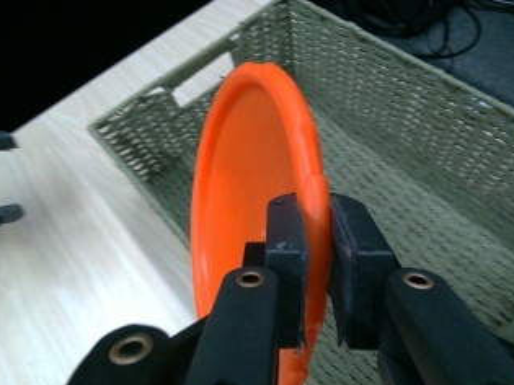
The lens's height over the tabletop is 35.7 cm.
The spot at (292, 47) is 4.9 cm above the tabletop.
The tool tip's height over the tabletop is 25.5 cm.
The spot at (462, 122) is 7.9 cm above the tabletop.
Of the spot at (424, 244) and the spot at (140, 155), the spot at (424, 244) is lower.
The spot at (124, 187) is 0.0 cm above the tabletop.
